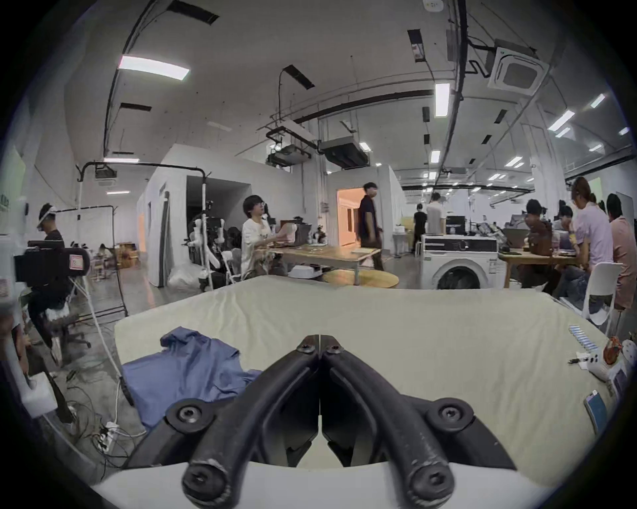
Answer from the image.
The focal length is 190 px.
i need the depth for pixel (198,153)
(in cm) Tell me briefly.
Pixel (198,153) has a depth from the camera of 338.3 centimetres.

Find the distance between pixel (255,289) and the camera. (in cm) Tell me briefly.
The range from the camera to pixel (255,289) is 105.8 centimetres.

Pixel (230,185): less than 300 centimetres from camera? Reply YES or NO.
NO

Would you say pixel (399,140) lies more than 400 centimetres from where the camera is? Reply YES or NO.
YES

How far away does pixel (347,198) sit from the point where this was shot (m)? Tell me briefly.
The camera is separated from pixel (347,198) by 6.518 metres.

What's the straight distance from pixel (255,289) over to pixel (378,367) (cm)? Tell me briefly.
A straight line from pixel (255,289) to pixel (378,367) would be 84.3 centimetres long.

